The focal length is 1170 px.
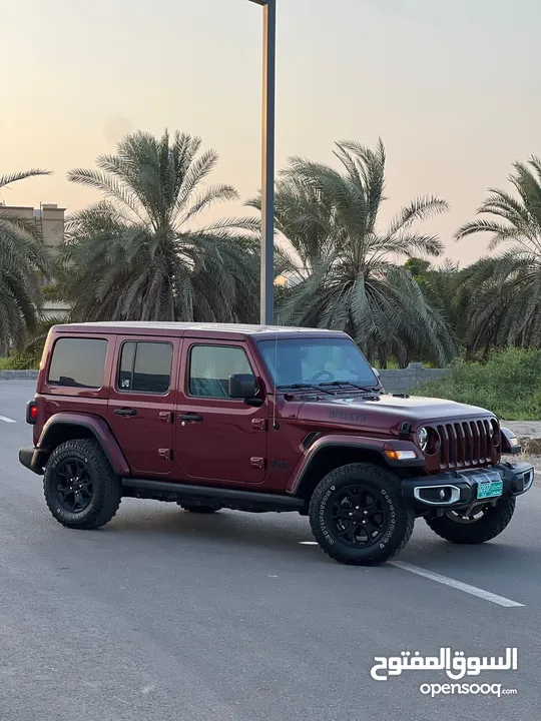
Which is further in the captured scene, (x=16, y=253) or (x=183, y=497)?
(x=16, y=253)

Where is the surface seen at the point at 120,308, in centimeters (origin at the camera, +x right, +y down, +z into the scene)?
(-449, -155, 3516)

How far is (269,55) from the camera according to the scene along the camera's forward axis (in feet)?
54.4

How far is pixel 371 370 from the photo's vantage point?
10.3 meters

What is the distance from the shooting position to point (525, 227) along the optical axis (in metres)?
33.8

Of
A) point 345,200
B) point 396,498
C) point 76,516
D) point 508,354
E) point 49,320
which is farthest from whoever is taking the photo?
point 49,320

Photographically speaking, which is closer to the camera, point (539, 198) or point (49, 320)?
point (539, 198)

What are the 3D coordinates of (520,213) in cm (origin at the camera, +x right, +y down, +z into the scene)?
(716, -420, 3359)

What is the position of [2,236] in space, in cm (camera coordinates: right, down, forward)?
(-818, -378, 3581)

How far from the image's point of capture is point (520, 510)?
1173 cm

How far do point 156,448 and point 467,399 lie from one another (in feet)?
47.9

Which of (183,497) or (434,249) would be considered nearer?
(183,497)

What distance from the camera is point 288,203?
1299 inches

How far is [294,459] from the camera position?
9.08m

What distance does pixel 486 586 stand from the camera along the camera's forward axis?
26.7 feet

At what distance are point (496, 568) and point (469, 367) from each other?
59.2 ft

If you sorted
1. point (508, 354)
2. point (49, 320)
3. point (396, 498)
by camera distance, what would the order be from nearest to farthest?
point (396, 498), point (508, 354), point (49, 320)

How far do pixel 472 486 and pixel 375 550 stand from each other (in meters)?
0.86

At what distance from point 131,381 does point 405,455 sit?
9.17 ft

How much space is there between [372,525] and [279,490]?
84 centimetres

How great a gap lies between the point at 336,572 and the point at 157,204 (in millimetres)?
27623

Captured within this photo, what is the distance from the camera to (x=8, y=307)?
36.1 meters

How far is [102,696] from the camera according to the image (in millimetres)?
5637
